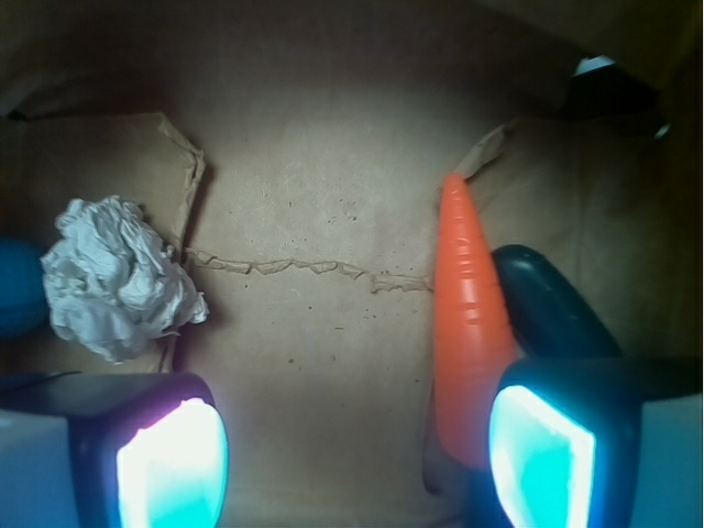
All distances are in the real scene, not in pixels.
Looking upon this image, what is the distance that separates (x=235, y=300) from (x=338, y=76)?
0.096 metres

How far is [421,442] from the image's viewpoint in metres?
0.136

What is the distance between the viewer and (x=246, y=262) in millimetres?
143

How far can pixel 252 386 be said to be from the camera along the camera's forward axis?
14.2 cm

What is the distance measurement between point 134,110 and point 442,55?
0.124m

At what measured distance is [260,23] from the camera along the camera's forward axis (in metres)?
0.121

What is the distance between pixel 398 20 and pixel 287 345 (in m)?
0.122

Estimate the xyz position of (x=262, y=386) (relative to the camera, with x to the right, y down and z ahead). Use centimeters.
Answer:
(-2.8, 4.6, 14.2)

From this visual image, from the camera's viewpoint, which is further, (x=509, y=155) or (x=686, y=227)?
(x=509, y=155)

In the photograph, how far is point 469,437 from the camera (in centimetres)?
10.7

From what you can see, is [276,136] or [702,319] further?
[276,136]

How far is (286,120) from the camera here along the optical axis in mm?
143

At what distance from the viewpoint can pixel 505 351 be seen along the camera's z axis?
0.107 meters

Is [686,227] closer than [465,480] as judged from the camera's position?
Yes

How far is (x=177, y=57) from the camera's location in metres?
0.133

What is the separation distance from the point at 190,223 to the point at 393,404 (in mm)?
107

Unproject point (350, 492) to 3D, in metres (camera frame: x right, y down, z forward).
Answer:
(0.006, 0.087, 0.138)

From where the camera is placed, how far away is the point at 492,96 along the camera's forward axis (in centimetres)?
13.3

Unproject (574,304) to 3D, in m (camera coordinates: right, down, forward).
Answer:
(0.076, 0.011, 0.111)

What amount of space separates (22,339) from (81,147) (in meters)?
0.088

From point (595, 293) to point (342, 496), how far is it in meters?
0.123
